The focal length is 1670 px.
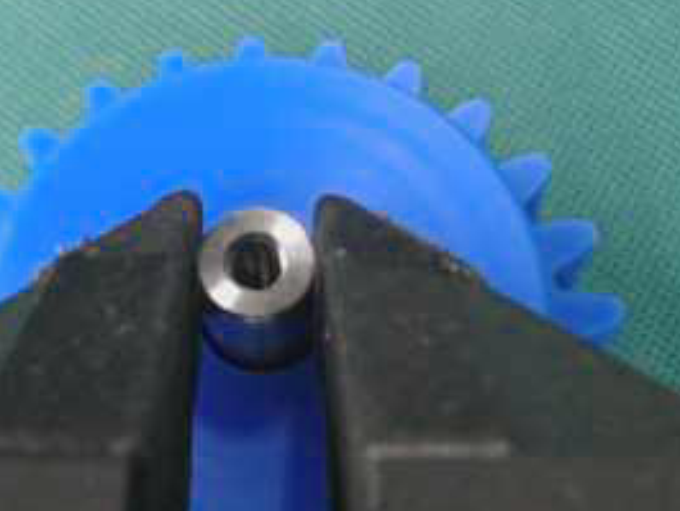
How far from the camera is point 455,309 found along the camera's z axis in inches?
4.78

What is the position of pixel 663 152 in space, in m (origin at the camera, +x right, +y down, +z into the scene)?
(0.044, -0.014, 0.228)

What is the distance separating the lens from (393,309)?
0.12 metres

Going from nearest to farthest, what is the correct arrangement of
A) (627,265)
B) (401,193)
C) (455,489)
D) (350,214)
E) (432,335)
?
(455,489)
(432,335)
(350,214)
(401,193)
(627,265)

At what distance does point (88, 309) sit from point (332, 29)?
12.2 cm

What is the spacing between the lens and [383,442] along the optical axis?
0.337 ft

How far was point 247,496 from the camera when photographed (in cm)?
16.2

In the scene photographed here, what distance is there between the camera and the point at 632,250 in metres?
0.22

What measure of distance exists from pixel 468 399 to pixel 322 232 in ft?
0.14

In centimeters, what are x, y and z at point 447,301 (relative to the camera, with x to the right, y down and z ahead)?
(0.8, 0.3, 12.3)

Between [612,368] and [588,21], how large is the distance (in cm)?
13.2

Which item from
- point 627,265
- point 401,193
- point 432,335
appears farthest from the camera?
point 627,265

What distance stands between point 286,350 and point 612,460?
0.06 metres

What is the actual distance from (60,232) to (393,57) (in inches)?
2.86

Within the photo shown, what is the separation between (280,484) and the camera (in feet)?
0.53

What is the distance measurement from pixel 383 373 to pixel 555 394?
0.041 ft

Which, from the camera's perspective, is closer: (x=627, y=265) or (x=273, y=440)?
(x=273, y=440)

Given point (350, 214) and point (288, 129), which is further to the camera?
point (288, 129)

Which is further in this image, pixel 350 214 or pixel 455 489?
pixel 350 214

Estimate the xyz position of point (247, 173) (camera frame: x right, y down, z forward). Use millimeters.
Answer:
(-10, -9, 178)

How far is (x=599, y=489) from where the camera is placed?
93 mm

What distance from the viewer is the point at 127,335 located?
11.5cm

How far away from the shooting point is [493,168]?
17.9 centimetres
